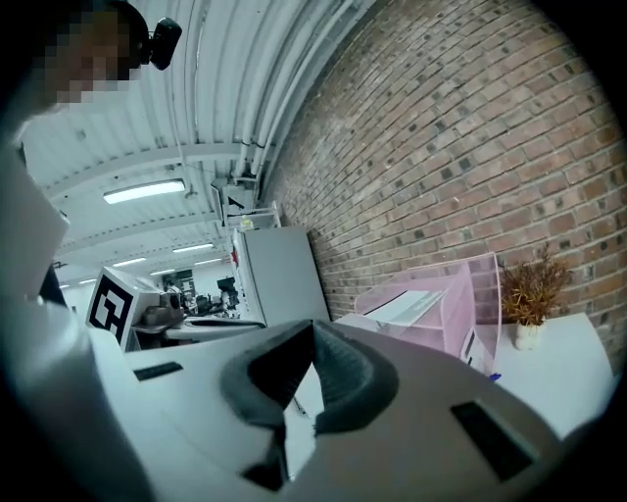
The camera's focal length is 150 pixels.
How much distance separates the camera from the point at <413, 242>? Approximately 556 mm.
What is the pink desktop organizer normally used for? Holding papers and documents
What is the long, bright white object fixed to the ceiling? It is a ceiling light fixture.
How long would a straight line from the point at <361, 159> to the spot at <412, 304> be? Approximately 711 mm.
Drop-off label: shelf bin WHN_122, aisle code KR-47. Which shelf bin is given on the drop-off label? The shelf bin is WHN_122.
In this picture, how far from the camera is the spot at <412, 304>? Approximately 307 mm.
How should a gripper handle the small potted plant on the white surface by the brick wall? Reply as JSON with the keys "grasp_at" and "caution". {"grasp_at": "the pot", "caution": "grip gently, keep it upright and avoid crushing the thin stems"}
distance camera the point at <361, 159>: Approximately 678 mm.
